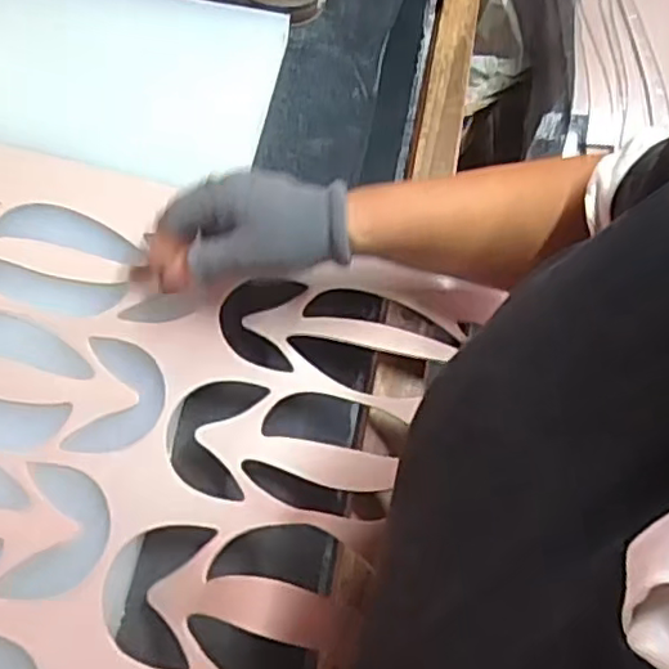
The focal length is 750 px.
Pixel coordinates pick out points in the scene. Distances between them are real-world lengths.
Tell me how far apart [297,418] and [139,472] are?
0.101m

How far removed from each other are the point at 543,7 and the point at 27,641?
128.5cm

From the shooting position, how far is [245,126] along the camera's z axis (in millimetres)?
701

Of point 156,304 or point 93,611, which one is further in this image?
point 156,304

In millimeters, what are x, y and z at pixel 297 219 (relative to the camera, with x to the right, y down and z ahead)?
(-22, -69, 442)

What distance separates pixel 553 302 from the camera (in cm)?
28.2

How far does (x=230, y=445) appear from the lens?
0.454 meters

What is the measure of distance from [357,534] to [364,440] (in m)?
0.082

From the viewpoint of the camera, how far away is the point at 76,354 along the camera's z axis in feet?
1.514

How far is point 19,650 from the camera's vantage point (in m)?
0.385

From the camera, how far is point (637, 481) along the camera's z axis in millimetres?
210

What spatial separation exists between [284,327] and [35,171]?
8.37 inches

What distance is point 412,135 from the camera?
0.608 m

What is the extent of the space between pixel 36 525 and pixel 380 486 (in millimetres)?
190

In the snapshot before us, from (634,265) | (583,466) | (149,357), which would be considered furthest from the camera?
(149,357)

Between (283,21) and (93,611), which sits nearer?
(93,611)

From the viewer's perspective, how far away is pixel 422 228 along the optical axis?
1.419 ft

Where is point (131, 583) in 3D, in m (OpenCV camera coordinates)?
(-0.115, 0.139, 0.431)

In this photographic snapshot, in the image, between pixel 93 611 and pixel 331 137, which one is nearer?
pixel 93 611

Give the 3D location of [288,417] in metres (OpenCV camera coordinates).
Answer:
(-0.029, 0.051, 0.474)

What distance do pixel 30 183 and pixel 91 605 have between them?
0.284m

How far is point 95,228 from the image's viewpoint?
0.509 metres

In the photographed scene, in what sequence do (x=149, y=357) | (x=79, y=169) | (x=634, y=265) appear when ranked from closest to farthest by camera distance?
(x=634, y=265), (x=149, y=357), (x=79, y=169)
